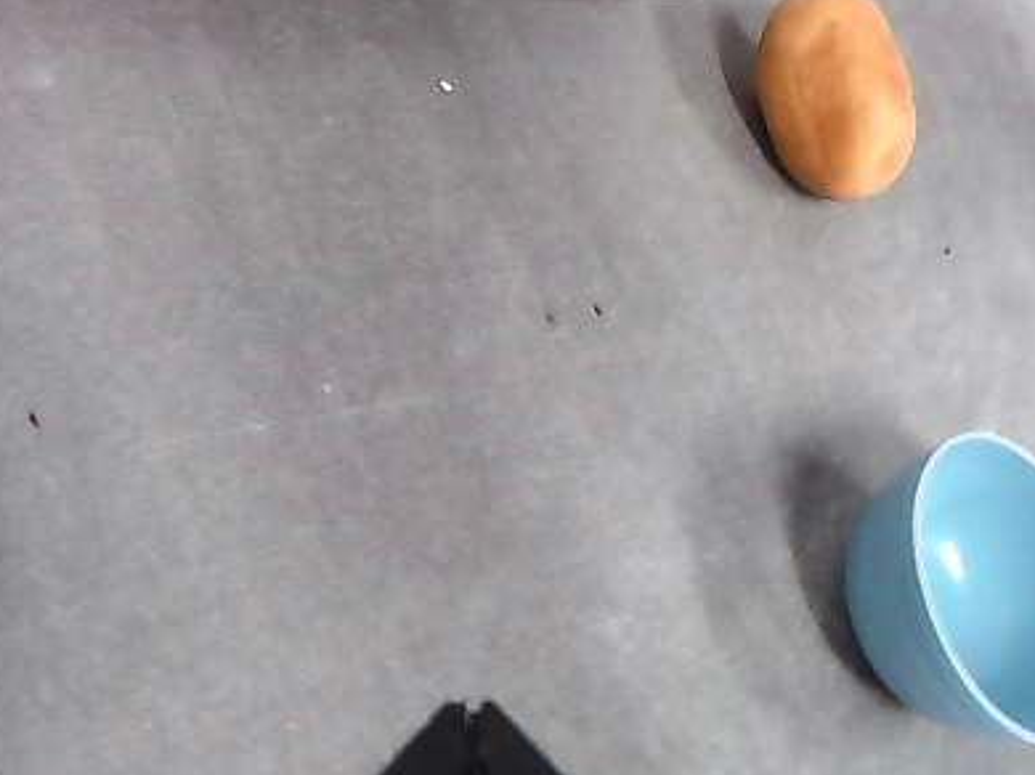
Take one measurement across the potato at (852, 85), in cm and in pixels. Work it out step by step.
Real size ≈ 6.4 cm
Edge pixels: (766, 114), (907, 67)
Size in pixels = √((907 - 766)² + (114 - 67)²) = 149 px
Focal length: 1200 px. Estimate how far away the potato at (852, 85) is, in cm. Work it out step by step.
Distance = focal length × real size / size in pixels = 1200 × 6.4 / 149 = 51.5 cm
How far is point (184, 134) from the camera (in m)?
0.373
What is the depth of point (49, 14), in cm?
35.9
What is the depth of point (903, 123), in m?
0.527
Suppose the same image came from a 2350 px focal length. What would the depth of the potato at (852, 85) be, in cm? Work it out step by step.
Distance = focal length × real size / size in pixels = 2350 × 6.4 / 149 = 100.9 cm
